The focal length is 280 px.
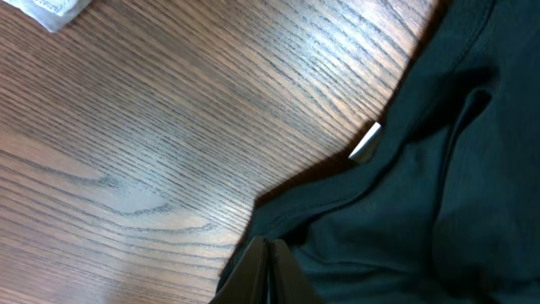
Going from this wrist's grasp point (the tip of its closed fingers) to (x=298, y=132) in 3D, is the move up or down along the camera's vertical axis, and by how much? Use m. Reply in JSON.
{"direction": "up", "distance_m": 0.046}

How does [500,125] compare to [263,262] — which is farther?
[500,125]

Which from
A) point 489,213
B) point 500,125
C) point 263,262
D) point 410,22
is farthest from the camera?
point 489,213

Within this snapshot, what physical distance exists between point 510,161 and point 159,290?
0.26 m

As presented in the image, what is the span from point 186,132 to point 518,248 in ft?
0.86

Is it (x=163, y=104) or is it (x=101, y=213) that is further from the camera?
(x=101, y=213)

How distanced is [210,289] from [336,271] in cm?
9.6

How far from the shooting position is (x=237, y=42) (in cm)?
13.8

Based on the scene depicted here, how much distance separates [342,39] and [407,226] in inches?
5.40

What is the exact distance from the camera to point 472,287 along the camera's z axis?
0.745 feet

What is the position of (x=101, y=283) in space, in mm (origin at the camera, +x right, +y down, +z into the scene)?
(-122, 94, 195)

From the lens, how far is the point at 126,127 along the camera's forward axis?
0.494 feet

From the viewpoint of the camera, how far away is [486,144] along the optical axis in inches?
6.81

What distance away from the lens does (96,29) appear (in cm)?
13.0

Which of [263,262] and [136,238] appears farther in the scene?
[136,238]

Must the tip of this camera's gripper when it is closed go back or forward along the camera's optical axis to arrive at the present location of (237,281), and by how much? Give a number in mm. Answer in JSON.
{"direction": "back", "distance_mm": 33}

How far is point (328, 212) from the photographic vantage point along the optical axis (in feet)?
0.60

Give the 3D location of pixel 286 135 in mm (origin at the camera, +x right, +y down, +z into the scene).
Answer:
(9, -10, 160)

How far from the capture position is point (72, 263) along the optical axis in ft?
0.61

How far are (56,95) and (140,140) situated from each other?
0.151 feet

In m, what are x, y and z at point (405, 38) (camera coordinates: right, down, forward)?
(0.071, -0.060, 0.143)

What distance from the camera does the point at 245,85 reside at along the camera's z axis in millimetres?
147

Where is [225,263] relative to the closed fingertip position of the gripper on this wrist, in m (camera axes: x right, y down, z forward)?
(-0.032, 0.045, 0.101)

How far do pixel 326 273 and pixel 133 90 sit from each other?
0.592 feet

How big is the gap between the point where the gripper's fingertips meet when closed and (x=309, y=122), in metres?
0.08

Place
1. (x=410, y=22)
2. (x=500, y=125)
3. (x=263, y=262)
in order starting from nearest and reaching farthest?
1. (x=263, y=262)
2. (x=410, y=22)
3. (x=500, y=125)

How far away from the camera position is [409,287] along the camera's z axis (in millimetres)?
222
